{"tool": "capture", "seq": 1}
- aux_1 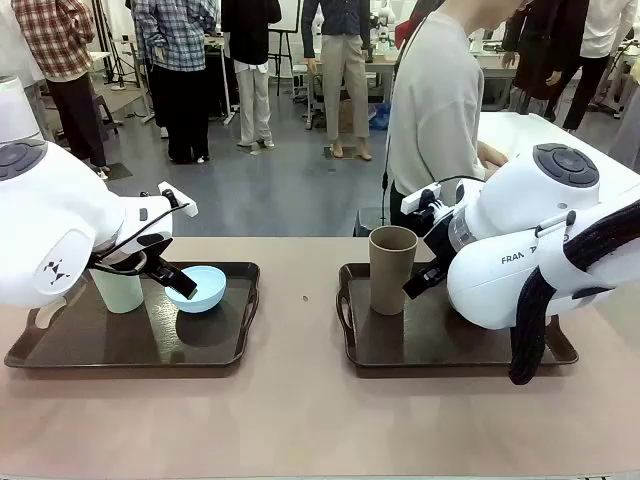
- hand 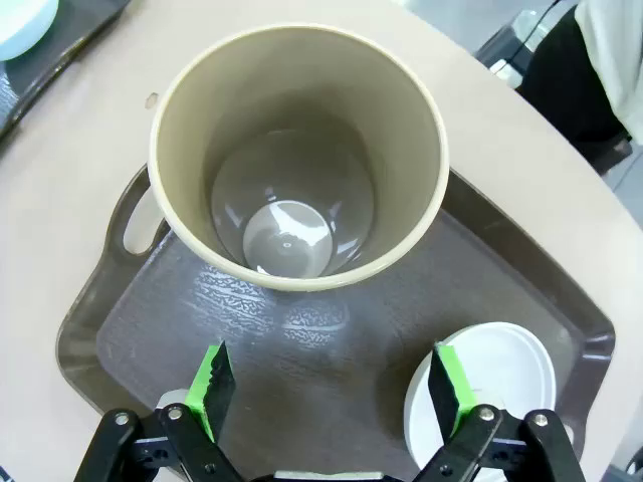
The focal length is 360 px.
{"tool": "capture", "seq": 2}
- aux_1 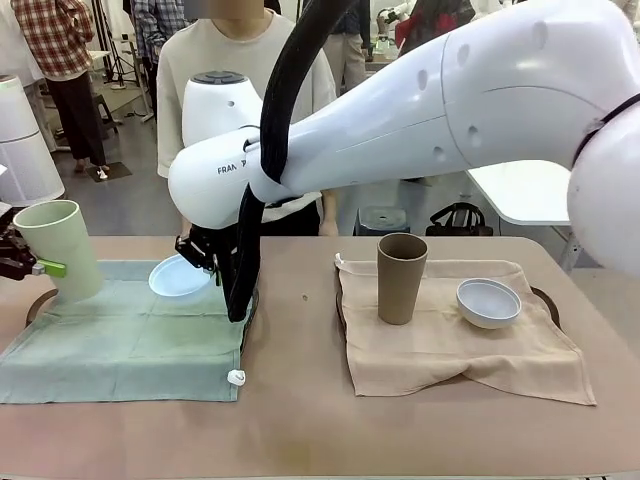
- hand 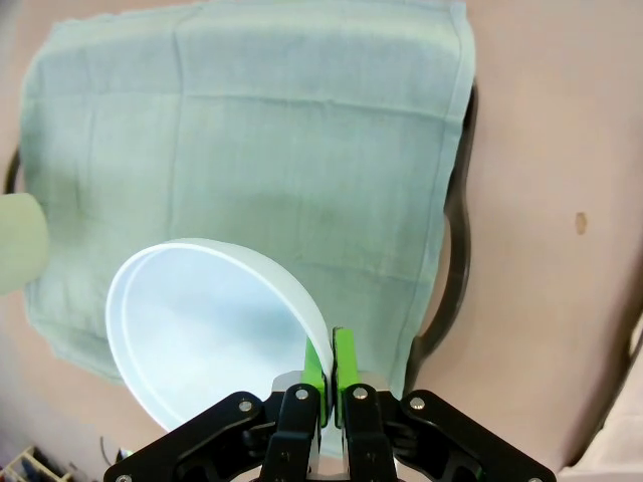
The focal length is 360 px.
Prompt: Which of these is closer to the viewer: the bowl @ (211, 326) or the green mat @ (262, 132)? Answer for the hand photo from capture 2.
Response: I'd say the bowl.

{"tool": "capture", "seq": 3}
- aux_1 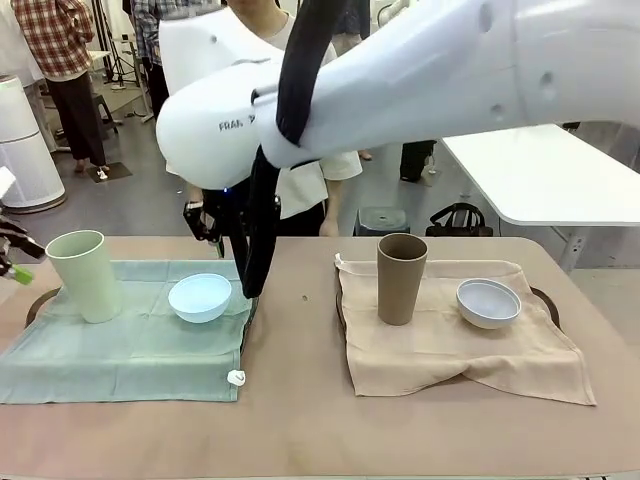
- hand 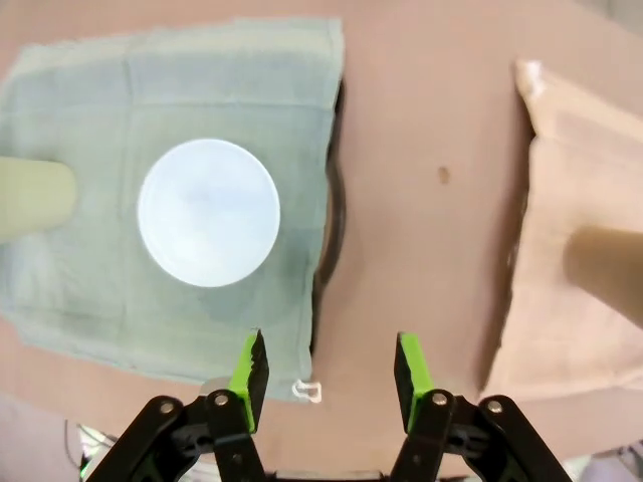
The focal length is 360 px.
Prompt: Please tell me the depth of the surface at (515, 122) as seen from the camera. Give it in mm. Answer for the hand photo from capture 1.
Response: Roughly 304 mm from the viewpoint.

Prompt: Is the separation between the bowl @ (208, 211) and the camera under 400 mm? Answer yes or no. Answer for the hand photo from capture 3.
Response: Yes.

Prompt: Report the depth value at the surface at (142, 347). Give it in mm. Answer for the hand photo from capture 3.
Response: 328 mm from the camera.

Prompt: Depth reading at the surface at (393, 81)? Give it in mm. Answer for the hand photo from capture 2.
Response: Maybe 201 mm.

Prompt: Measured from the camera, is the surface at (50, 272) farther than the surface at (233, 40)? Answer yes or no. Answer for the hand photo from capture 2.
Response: Yes.

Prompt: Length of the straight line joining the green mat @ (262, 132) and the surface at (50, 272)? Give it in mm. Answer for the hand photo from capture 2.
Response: Approximately 271 mm.

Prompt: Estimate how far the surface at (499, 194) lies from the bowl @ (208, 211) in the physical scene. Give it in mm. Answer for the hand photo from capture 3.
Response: It's about 261 mm.

